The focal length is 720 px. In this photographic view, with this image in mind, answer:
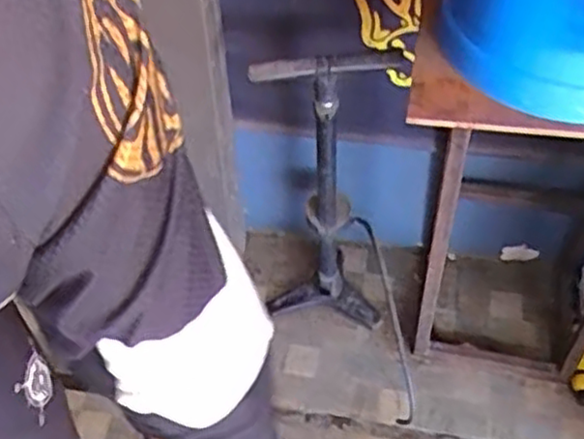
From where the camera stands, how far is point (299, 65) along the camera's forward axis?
1.021 metres

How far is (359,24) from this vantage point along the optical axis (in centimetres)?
113.3

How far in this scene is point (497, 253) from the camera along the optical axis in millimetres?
1530

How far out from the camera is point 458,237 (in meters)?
1.486

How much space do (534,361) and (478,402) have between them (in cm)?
13.5

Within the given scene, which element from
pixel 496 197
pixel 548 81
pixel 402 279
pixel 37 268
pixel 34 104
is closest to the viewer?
pixel 34 104

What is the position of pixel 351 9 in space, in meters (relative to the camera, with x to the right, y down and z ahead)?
(0.092, -0.326, 1.111)

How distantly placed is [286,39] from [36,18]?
3.125ft

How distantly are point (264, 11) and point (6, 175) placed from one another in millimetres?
949

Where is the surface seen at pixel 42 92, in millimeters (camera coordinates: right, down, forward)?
(-82, -42, 233)

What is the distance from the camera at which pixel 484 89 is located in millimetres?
826

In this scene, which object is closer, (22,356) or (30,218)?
(30,218)

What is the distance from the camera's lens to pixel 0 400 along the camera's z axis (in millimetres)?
620

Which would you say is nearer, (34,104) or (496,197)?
(34,104)

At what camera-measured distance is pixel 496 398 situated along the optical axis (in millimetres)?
1356

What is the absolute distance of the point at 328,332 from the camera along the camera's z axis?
1472 millimetres

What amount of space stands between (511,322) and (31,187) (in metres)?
1.301

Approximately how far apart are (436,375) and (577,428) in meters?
0.265

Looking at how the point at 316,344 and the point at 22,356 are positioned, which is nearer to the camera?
the point at 22,356

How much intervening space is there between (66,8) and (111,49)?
0.025 metres

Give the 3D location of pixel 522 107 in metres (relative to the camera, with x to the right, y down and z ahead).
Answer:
(0.250, -0.121, 0.778)

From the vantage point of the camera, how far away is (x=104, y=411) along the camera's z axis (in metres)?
1.332

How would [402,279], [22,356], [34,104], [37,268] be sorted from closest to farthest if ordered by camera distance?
1. [34,104]
2. [37,268]
3. [22,356]
4. [402,279]
